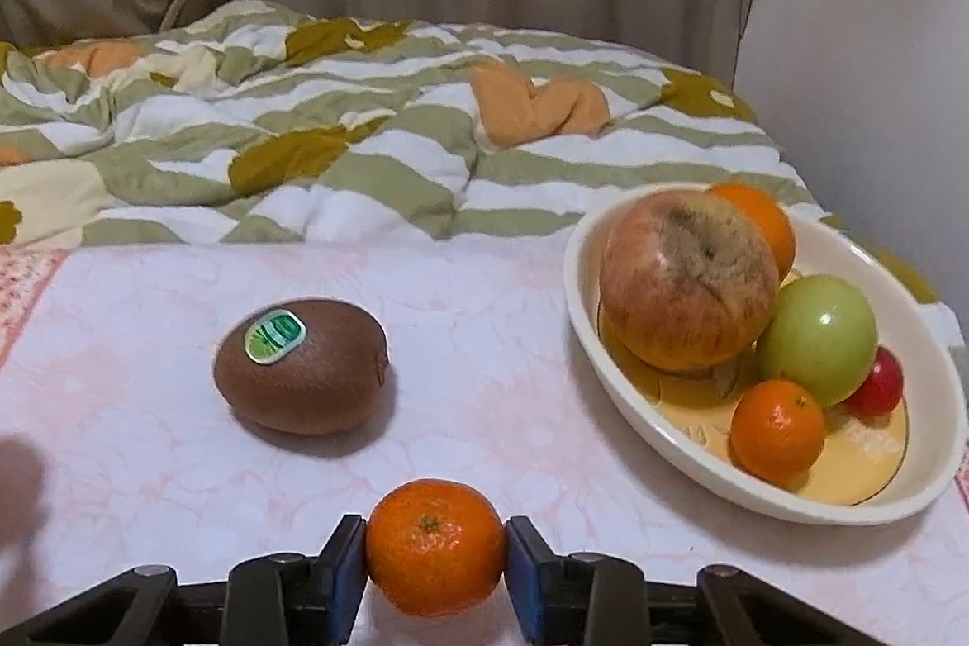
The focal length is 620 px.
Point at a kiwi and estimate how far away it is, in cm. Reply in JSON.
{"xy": [320, 385], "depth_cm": 19.8}
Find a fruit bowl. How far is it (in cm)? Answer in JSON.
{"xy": [934, 425], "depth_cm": 20.4}
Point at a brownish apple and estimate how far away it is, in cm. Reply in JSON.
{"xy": [686, 284], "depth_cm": 19.6}
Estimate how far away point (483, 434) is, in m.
0.224
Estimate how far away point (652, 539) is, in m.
0.197
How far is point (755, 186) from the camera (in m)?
0.696
